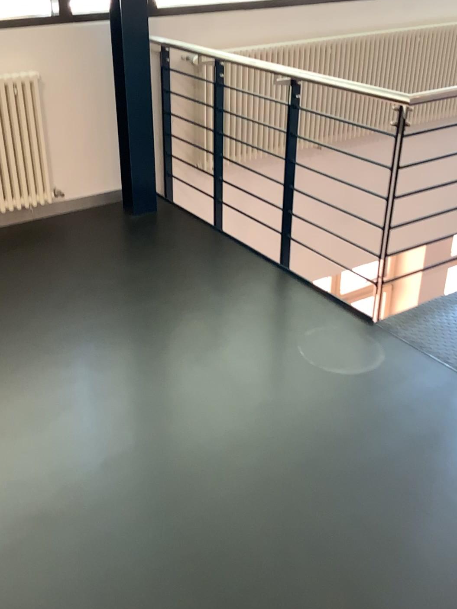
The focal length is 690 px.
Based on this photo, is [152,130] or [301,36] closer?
[152,130]

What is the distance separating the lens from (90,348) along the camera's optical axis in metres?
2.82

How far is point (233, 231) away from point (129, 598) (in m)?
2.48

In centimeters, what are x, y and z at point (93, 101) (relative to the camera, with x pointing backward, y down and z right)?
(-401, -121, -80)

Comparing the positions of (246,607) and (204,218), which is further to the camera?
(204,218)

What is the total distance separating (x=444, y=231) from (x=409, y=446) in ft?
4.20

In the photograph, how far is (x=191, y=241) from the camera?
3.80m

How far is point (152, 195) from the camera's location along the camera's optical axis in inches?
170

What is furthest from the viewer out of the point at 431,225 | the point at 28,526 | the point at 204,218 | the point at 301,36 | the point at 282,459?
the point at 301,36

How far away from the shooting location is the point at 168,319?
120 inches

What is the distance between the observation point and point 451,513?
6.89 ft

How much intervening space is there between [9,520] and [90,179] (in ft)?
8.52

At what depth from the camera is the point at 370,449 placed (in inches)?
92.1

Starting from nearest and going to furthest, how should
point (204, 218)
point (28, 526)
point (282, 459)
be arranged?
1. point (28, 526)
2. point (282, 459)
3. point (204, 218)

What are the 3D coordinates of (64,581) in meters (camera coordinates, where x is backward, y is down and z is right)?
(-1.85, 0.73, -0.43)

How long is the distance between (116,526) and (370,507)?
75 centimetres

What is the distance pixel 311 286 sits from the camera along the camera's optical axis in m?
3.39

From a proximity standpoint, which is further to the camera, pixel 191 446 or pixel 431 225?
pixel 431 225

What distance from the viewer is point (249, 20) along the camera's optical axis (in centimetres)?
452

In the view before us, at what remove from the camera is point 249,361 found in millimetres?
2774

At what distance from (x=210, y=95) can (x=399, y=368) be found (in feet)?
6.09

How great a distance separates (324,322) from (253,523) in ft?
4.04

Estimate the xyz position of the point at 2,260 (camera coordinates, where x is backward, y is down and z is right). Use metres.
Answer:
(-3.51, -0.23, -1.17)
